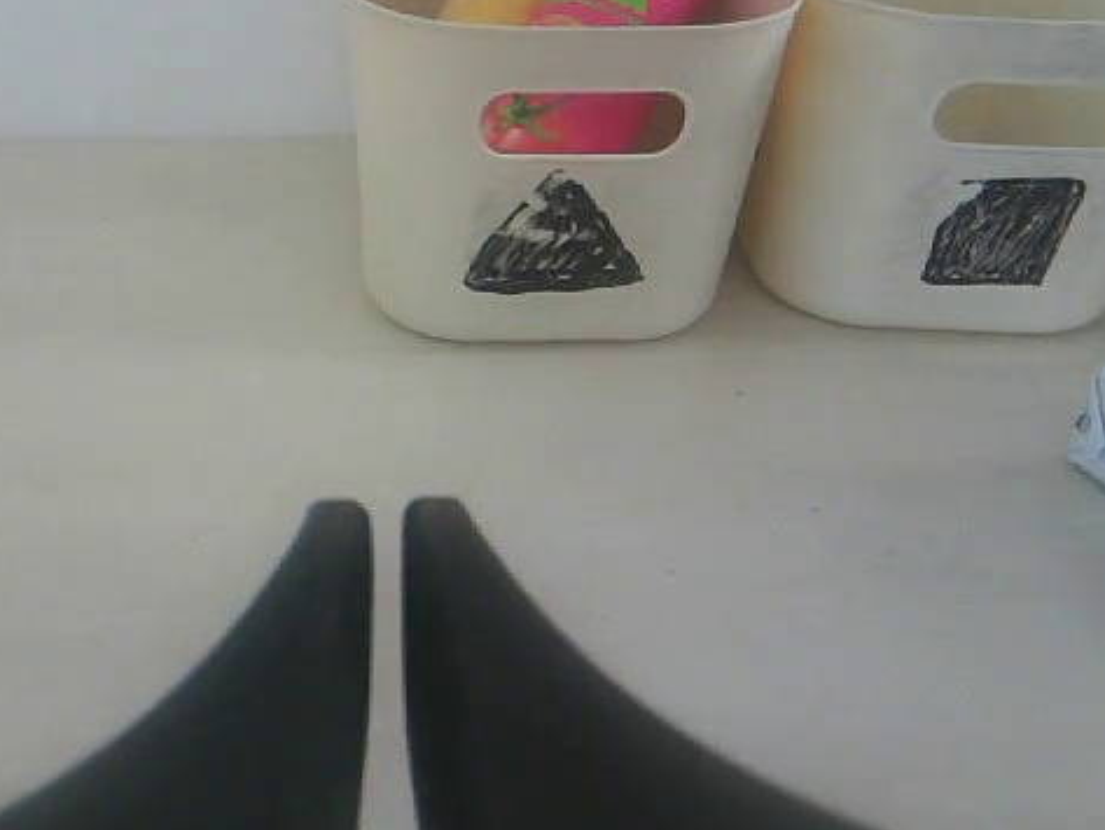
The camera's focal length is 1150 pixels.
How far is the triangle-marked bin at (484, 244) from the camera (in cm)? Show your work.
True size: about 15.6 cm
Edges: (358, 111), (765, 111)
Size in pixels = 765 - 358 = 407 px
Distance from the camera = focal length * true size / size in pixels = 1150 * 15.6 / 407 = 44.1 cm
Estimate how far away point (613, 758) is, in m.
0.066
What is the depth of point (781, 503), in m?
0.414
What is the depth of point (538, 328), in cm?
48.6
